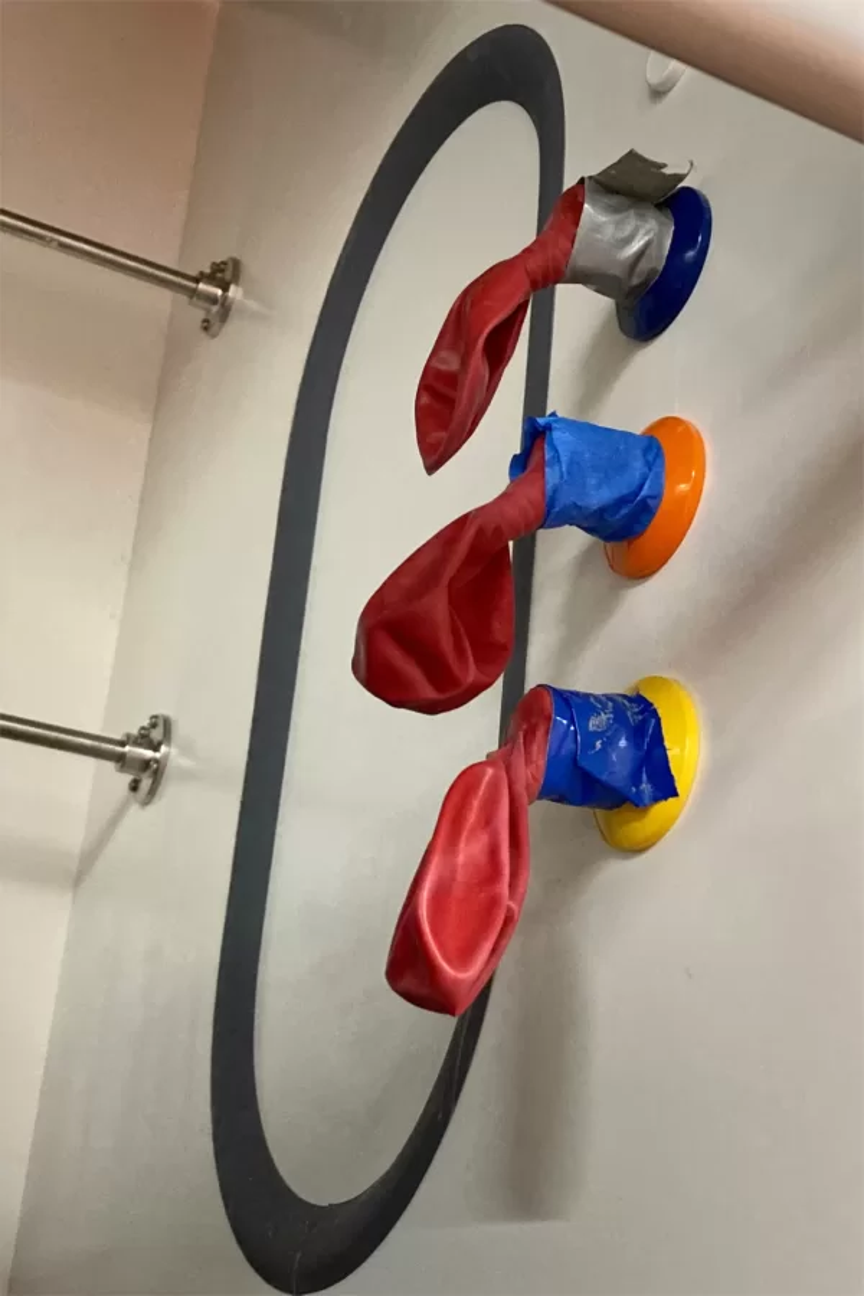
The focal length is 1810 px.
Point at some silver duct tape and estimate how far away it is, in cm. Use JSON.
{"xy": [618, 244], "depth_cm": 62.3}
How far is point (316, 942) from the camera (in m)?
0.833
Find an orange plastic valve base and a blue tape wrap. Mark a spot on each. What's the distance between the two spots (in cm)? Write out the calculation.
Orange plastic valve base: at (670, 504), depth ~ 60.6 cm
Blue tape wrap: at (595, 477), depth ~ 59.3 cm
Gap in the image plane ~ 2.7 cm
Depth gap = 60.6 - 59.3 = 1.3 cm
Straight-line distance = sqrt(gap in the image plane**2 + depth gap**2) = sqrt(2.7**2 + 1.3**2) = 3.0 cm
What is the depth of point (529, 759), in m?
0.570
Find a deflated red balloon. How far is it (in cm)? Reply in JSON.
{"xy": [473, 871], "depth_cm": 53.3}
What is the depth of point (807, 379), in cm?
56.5
